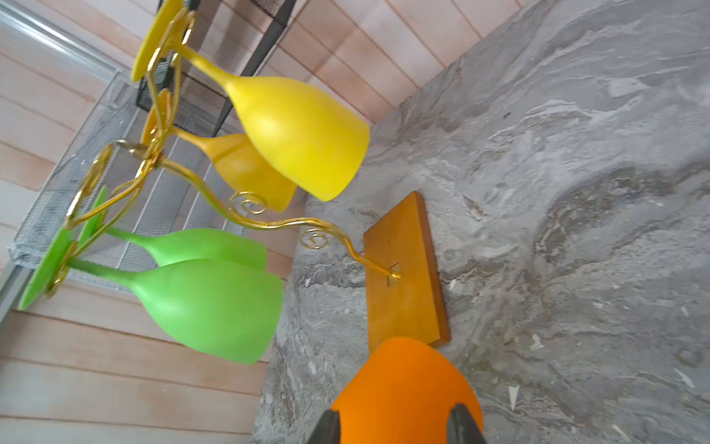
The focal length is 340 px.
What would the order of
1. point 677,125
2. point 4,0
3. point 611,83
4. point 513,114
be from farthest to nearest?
1. point 4,0
2. point 513,114
3. point 611,83
4. point 677,125

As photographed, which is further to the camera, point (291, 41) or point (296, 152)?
point (291, 41)

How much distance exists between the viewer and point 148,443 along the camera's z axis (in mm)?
651

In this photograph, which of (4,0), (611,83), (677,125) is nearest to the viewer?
(677,125)

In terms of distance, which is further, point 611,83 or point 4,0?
point 4,0

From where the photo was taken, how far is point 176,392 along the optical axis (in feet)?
2.286

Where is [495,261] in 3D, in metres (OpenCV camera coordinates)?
(0.157, 0.041, 0.363)

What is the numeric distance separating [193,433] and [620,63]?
0.876 m

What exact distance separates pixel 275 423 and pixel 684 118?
69.7 cm

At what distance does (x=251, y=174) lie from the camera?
0.430 metres

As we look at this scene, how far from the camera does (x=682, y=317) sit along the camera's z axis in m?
0.217

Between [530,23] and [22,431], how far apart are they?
94.8 cm

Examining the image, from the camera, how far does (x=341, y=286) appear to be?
61.6 centimetres

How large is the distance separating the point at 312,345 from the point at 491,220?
1.288ft

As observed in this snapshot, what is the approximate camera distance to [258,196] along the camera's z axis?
1.434 ft

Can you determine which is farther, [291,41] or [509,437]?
[291,41]

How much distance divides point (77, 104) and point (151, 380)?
0.527 metres

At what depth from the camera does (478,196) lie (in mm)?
423

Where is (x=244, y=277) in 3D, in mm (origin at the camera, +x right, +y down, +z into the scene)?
(-100, 48, 323)

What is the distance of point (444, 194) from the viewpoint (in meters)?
0.479

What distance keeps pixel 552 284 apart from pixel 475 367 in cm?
11.2

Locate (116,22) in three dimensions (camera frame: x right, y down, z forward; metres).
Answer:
(-0.440, -0.347, 0.698)

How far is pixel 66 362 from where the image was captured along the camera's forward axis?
0.621 metres
